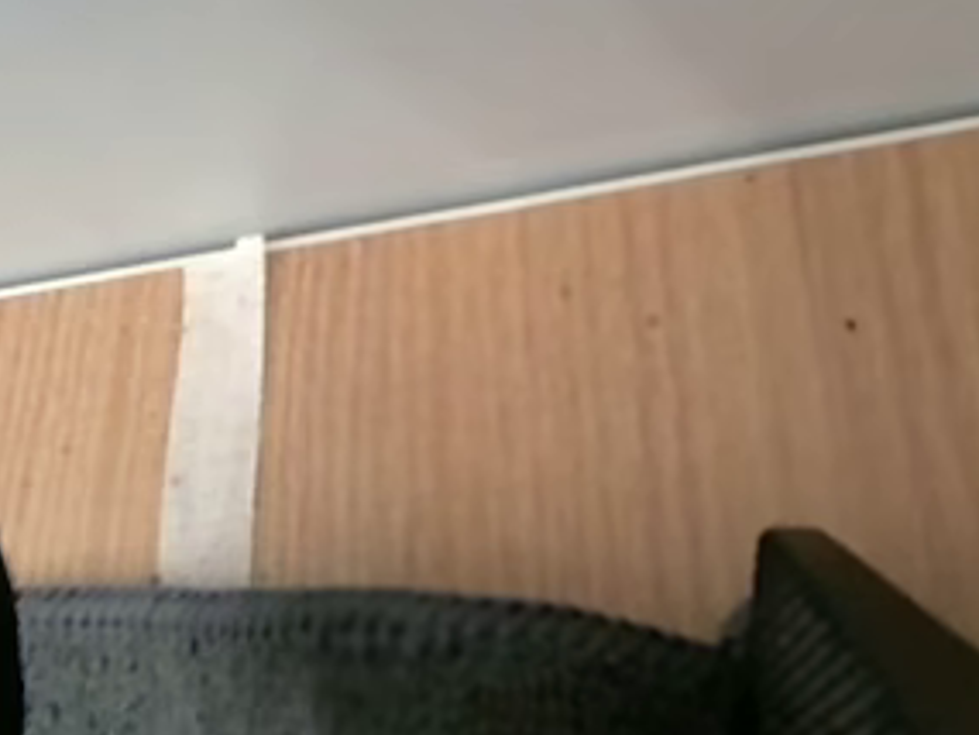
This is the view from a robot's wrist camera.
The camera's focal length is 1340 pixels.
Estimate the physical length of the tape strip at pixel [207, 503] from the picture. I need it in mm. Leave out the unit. 37
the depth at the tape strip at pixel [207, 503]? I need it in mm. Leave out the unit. 144
